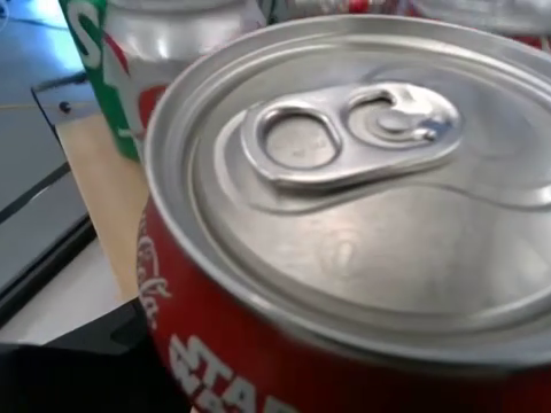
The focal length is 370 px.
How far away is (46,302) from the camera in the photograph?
34.8cm

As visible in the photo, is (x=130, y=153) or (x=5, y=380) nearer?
(x=5, y=380)

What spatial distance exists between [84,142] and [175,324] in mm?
259

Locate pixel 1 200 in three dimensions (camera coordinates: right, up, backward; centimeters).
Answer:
(-120.9, 2.8, -163.8)

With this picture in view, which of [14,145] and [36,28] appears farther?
[36,28]

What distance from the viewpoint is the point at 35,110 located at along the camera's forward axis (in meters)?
2.189

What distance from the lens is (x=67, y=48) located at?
2800 mm

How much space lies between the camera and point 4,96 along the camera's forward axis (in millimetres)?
2313

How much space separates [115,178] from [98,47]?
0.279 ft

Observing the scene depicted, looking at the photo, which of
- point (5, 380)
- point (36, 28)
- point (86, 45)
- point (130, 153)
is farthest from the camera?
point (36, 28)

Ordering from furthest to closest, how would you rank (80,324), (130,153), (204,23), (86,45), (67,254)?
(67,254) > (80,324) > (130,153) > (86,45) > (204,23)

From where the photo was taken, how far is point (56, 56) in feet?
8.888

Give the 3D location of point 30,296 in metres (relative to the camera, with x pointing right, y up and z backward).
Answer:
(-0.230, -0.085, -0.348)

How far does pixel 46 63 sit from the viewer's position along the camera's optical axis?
8.651ft

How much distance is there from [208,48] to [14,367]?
114mm

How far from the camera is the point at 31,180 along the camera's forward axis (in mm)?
1735

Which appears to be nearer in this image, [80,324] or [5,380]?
[5,380]

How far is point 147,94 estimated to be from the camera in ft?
0.446

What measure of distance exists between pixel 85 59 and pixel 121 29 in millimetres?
92

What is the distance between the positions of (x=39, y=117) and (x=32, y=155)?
0.386 m

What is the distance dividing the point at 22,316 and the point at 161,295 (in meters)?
0.356

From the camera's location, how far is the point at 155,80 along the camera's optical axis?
0.132m

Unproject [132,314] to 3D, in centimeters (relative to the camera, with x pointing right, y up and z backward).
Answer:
(-2.7, -2.1, -7.0)
